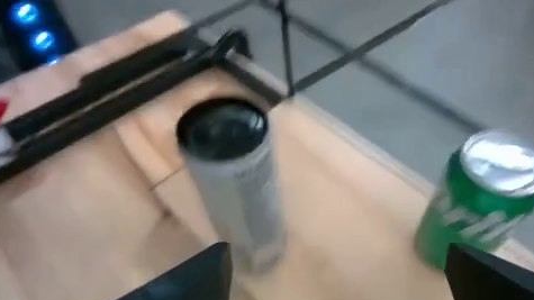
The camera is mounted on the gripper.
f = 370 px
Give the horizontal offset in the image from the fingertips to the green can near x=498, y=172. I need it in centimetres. 10.7 centimetres to the right.
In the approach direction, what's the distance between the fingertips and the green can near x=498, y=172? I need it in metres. ~0.129 metres.
